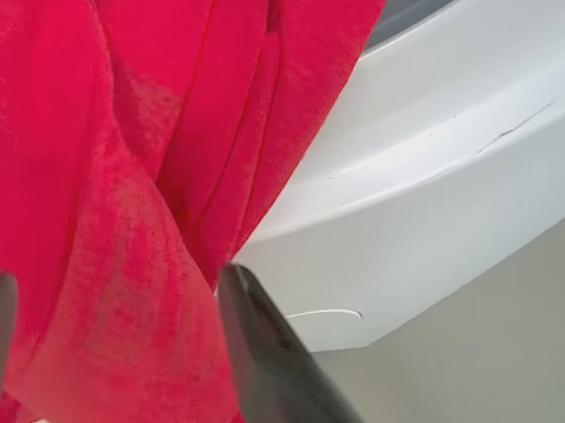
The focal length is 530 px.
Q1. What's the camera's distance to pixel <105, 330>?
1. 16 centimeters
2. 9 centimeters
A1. 1

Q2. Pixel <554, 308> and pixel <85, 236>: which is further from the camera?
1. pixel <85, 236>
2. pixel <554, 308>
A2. 2

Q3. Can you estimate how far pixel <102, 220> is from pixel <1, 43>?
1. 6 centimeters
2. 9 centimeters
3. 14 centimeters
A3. 1

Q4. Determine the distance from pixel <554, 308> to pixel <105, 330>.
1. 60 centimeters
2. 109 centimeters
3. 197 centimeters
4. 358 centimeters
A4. 1

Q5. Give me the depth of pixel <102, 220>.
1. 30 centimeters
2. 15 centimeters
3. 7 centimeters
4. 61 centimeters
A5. 2

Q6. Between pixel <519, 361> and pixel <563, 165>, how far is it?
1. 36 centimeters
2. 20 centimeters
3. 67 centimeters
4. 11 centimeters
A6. 1

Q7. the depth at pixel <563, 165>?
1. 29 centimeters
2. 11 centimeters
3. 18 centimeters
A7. 1

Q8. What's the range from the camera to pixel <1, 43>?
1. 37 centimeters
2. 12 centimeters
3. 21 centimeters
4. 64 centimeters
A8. 2

